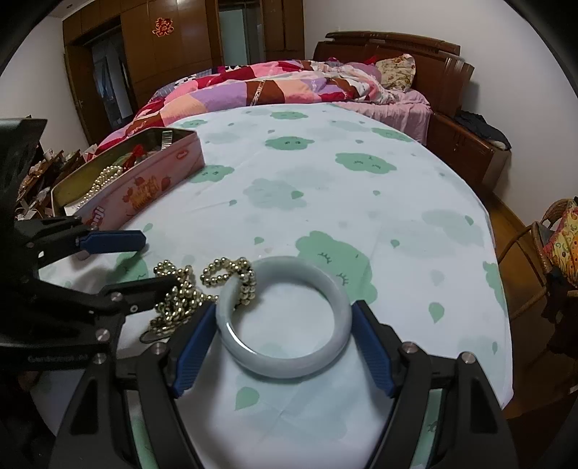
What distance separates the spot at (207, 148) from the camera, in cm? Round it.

29 centimetres.

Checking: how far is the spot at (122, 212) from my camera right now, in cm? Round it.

18 centimetres.

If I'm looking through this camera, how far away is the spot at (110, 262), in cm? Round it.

16 centimetres.

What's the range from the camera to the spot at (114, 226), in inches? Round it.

7 inches.

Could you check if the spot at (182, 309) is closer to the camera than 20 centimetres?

Yes.

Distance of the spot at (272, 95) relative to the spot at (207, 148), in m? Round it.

0.78 metres.

